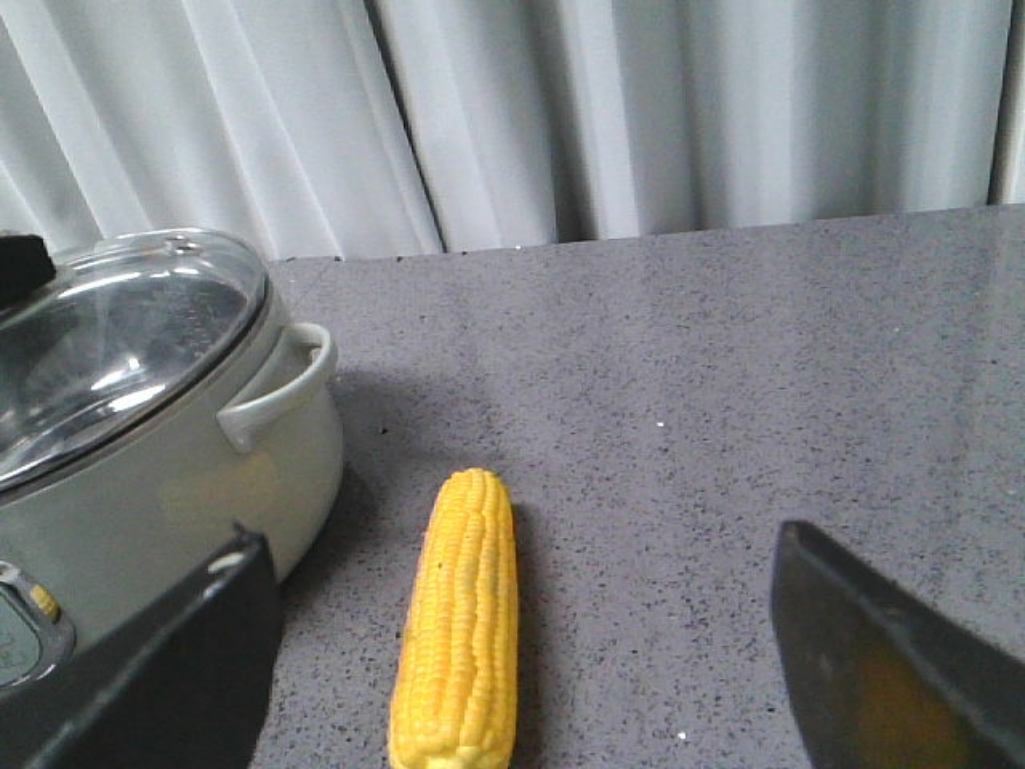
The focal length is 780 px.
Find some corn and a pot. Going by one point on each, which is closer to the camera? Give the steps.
Corn: pixel (454, 700), depth ≈ 29.0 cm
Pot: pixel (168, 415), depth ≈ 33.0 cm
Comparison: 29.0 < 33.0
Closer to the camera: corn
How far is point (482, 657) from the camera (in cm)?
30.7
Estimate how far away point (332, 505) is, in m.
0.440
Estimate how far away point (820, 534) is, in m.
0.105
